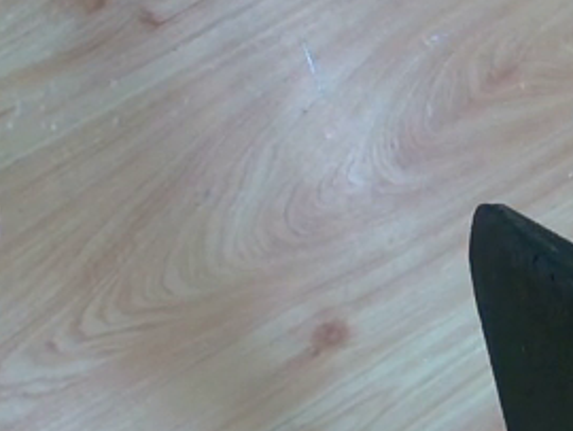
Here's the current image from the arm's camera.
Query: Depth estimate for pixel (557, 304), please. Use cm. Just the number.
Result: 11.4
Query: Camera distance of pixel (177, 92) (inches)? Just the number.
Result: 11.8
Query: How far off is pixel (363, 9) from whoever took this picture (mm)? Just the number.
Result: 320
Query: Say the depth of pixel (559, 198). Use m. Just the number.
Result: 0.364
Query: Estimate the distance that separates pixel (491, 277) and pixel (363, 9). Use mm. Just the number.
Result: 201
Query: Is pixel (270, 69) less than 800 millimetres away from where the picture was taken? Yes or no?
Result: Yes
